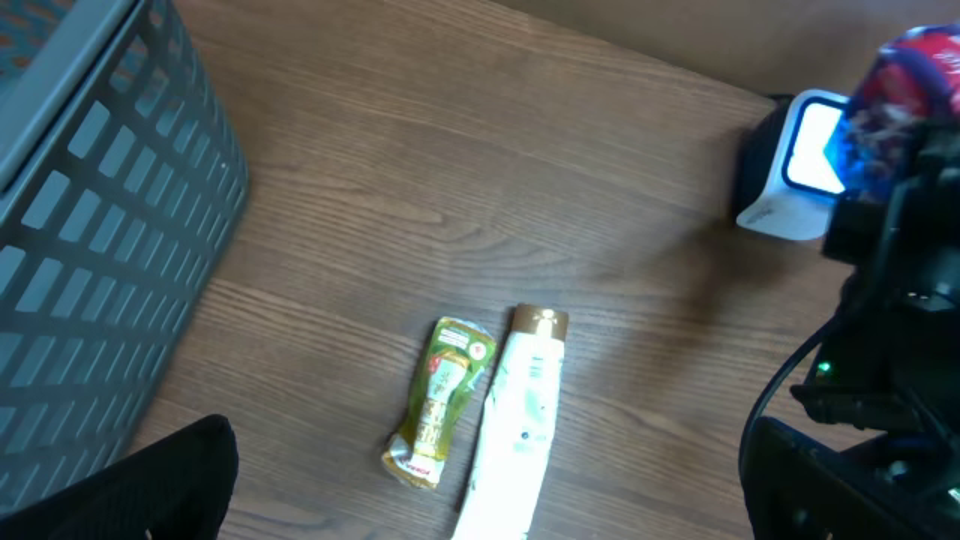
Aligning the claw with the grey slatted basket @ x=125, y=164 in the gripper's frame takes 185 mm to the left and 12 mm up.
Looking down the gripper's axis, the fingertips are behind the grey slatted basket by 178 mm.
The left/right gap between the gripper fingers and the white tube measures 30 mm to the right.
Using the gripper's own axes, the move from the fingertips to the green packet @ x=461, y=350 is 17 mm to the left, 161 mm down and 259 mm forward.
